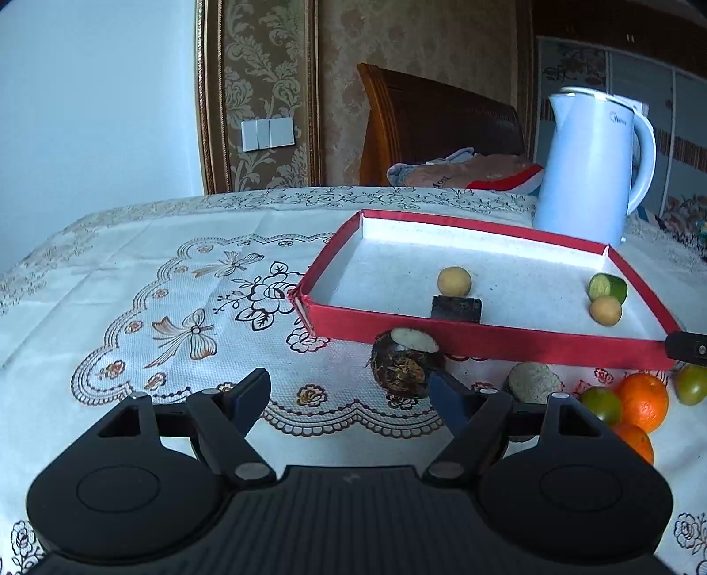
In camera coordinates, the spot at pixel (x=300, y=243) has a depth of 37.9cm.
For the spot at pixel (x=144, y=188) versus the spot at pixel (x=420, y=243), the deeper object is the spot at pixel (x=144, y=188).
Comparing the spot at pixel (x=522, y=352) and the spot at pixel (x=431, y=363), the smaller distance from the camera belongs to the spot at pixel (x=431, y=363).
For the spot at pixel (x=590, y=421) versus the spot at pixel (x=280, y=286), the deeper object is the spot at pixel (x=280, y=286).
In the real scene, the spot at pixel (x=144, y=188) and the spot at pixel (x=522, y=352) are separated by 91.0cm, point to point.
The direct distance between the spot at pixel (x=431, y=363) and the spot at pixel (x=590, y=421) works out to 10.4cm.
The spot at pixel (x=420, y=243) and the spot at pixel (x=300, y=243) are 13.7cm apart.
